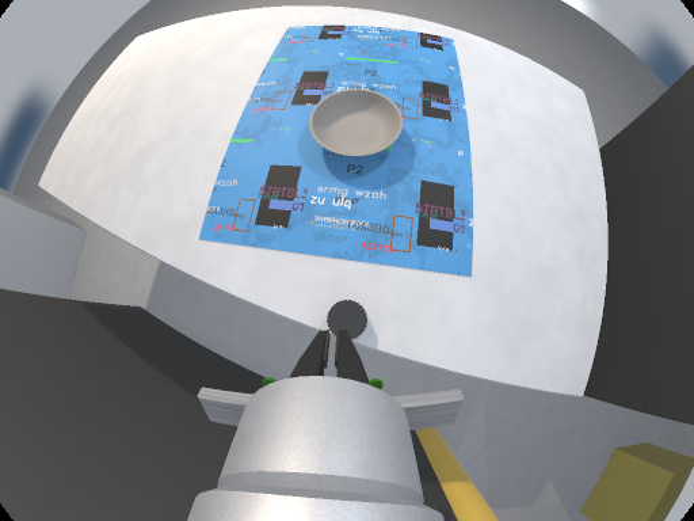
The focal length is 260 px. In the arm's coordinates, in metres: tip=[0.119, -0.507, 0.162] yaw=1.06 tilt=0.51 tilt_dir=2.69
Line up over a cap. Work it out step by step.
Cap: pixel (347, 318)
Where the gripper would land: (342, 325)
Offset right in the picture: about 0.005 m
Offset up in the picture: about 0.006 m
Picture right, in the arm's axes = (cos(yaw), sin(yaw)) = (cos(1.06), sin(1.06)) = (0.489, 0.872)
Picture up, in the arm's axes = (-sin(yaw), cos(yaw)) = (-0.872, 0.489)
Move = offset right * picture right + offset up * picture up = 0.005 * (0.489, 0.872) + 0.006 * (-0.872, 0.489) = (-0.003, 0.007) m
Target = tip + move = (0.119, -0.507) + (-0.003, 0.007) = (0.116, -0.500) m
Length of the move = sqrt((-0.003)^2 + 0.007^2) = 0.008 m
Lined up to begin with (within 0.02 m)? 0.008 < 0.02, so yes
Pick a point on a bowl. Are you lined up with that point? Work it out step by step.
Bowl: pixel (355, 122)
Where the gripper would land: (342, 325)
Offset right in the picture: about 0.018 m
Offset up in the picture: about 0.212 m
Picture right, in the arm's axes = (cos(yaw), sin(yaw)) = (cos(1.06), sin(1.06)) = (0.489, 0.872)
Picture up, in the arm's axes = (-sin(yaw), cos(yaw)) = (-0.872, 0.489)
Move = offset right * picture right + offset up * picture up = 0.018 * (0.489, 0.872) + 0.212 * (-0.872, 0.489) = (-0.176, 0.119) m
Target = tip + move = (0.119, -0.507) + (-0.176, 0.119) = (-0.057, -0.388) m
Length of the move = sqrt((-0.176)^2 + 0.119^2) = 0.212 m
Lined up (within 0.02 m)? 0.212 >= 0.02, so no
